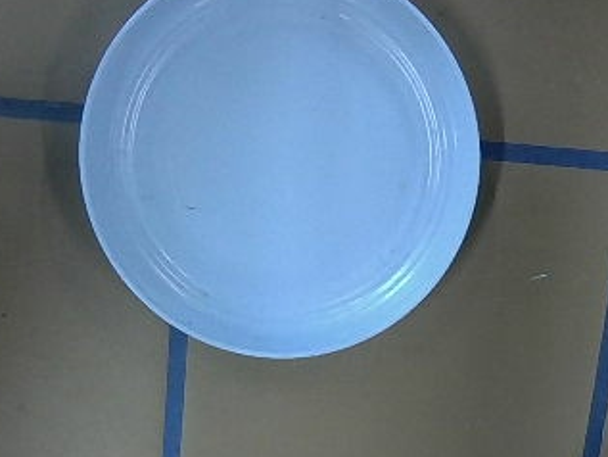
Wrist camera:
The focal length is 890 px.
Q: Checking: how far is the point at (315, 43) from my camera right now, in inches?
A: 18.4
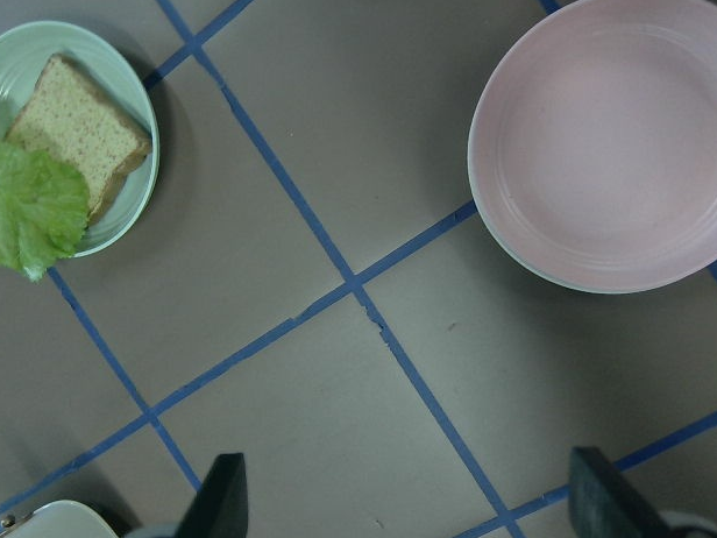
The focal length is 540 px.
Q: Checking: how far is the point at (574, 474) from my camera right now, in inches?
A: 5.6
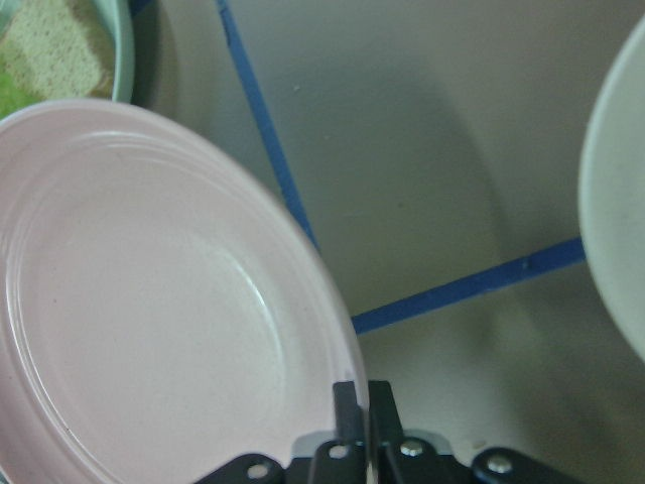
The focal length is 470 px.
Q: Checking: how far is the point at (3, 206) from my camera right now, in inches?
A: 7.3
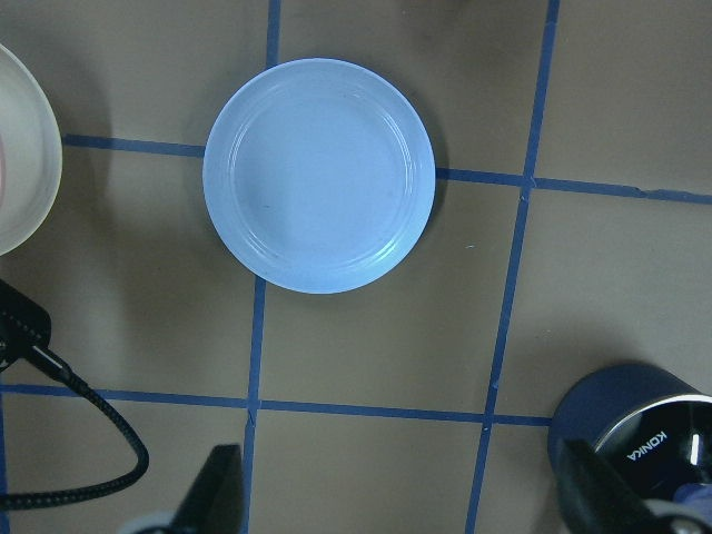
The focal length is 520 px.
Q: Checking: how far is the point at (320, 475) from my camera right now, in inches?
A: 21.3
